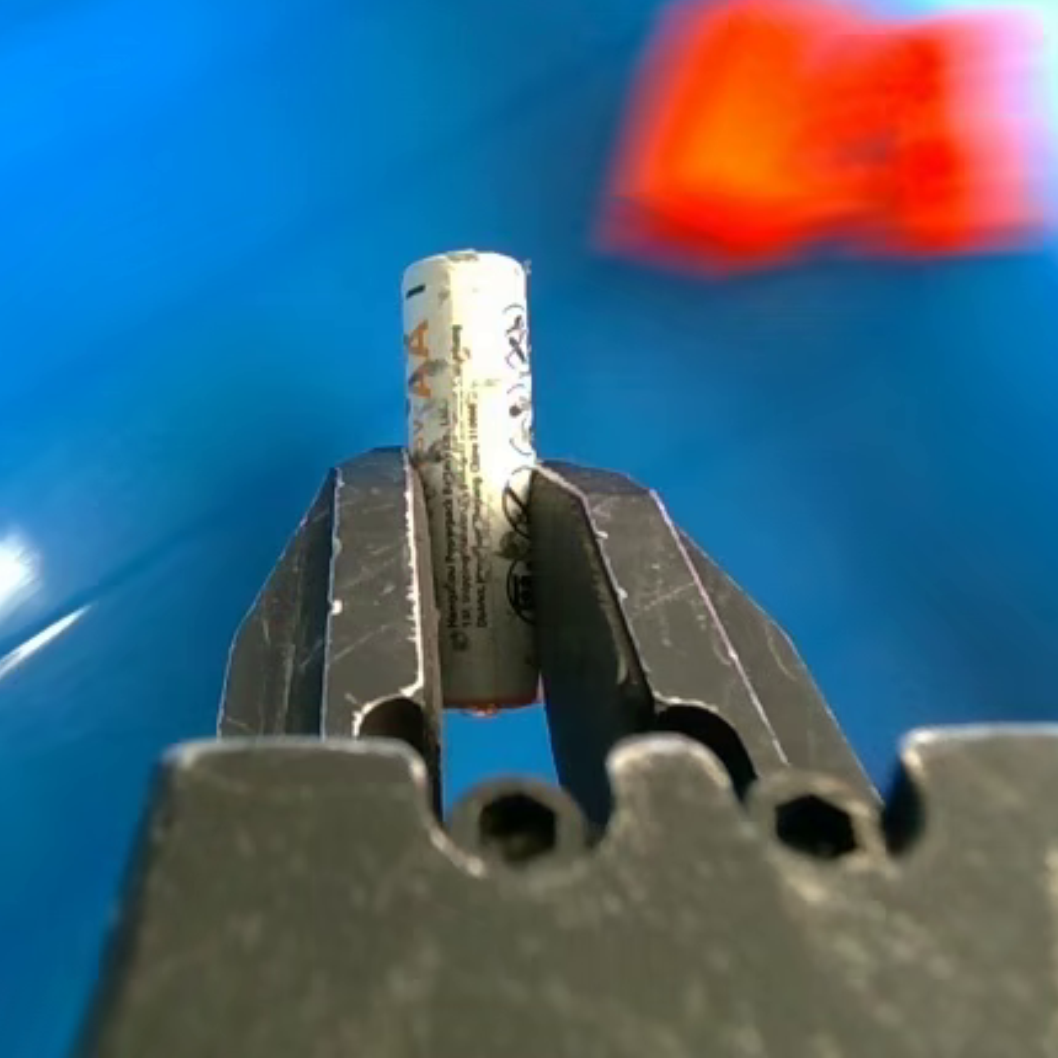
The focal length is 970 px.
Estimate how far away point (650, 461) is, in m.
0.13
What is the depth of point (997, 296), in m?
0.13
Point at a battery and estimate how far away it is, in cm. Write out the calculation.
Location: (468, 404)
Endpoints: (461, 251), (485, 706)
Size in the image = √((485 − 461)² + (706 − 251)²) = 456 px
True size ≈ 4.7 cm
Distance = focal length × true size ÷ size in the image = 970 × 4.7 ÷ 456 = 10.0 cm
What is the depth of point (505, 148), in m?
0.14
